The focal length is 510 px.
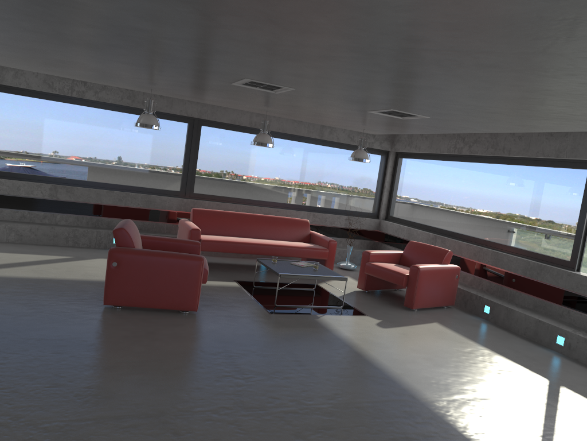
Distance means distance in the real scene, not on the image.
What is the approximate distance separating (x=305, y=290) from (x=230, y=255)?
7.62 feet

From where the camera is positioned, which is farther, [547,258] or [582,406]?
[547,258]

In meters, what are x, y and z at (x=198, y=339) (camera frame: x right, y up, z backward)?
(-0.94, -1.18, -5.03)

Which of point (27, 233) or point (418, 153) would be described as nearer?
point (27, 233)

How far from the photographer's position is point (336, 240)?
35.2 feet

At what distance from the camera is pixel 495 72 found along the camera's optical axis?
11.5ft

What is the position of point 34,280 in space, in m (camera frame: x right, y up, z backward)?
(-3.18, -0.74, -6.24)

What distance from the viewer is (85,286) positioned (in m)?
6.30

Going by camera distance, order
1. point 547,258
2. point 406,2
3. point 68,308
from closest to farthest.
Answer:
1. point 406,2
2. point 68,308
3. point 547,258

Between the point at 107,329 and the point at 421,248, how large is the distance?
5154 mm

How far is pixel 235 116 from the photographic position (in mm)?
9526

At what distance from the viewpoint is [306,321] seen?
20.1ft

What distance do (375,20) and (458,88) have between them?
5.72ft

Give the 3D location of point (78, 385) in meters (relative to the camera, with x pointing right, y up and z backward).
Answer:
(-1.59, -1.21, -3.76)

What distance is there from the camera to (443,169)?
957 cm

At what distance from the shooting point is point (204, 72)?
17.2 ft

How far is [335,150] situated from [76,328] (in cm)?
688

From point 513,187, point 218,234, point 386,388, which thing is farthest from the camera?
point 218,234

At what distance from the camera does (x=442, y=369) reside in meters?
5.17

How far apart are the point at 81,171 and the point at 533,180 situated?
738 centimetres

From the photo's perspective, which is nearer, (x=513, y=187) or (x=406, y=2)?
(x=406, y=2)

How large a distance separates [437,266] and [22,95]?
712 centimetres

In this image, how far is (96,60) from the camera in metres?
5.43
